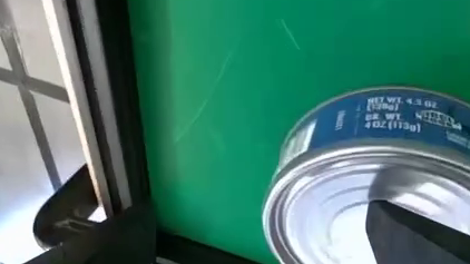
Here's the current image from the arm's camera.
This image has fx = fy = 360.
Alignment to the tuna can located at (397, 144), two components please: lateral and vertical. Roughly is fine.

34 millimetres to the right; 25 millimetres up

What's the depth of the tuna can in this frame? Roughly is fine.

95 millimetres

